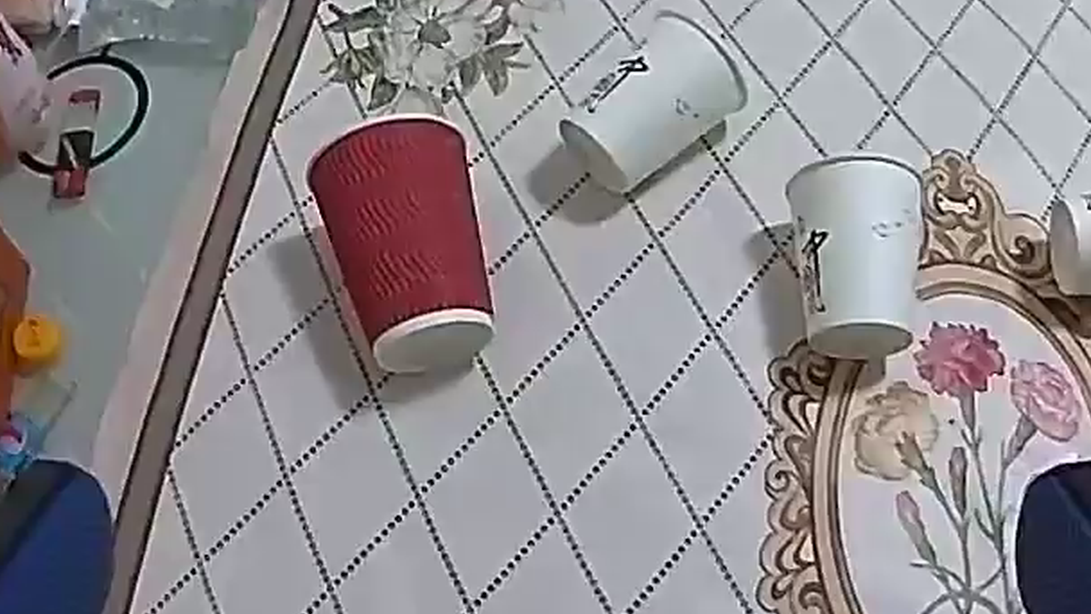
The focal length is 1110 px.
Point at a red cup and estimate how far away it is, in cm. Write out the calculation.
Location: (393, 180)
Opposite edges: (381, 121), (421, 371)
Span in pixels = sqrt((421 - 381)^2 + (371 - 121)^2) = 253 px
Actual span: about 12.5 cm
Depth = focal length * actual span / span in pixels = 1110 * 12.5 / 253 = 54.8 cm
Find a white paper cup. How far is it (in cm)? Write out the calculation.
Location: (853, 203)
Opposite edges: (854, 155), (854, 359)
Span in pixels = 359 - 155 = 204 px
Actual span: about 10.2 cm
Depth = focal length * actual span / span in pixels = 1110 * 10.2 / 204 = 55.5 cm
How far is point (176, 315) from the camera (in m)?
0.58
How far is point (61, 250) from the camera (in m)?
0.62
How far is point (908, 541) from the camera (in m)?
0.49
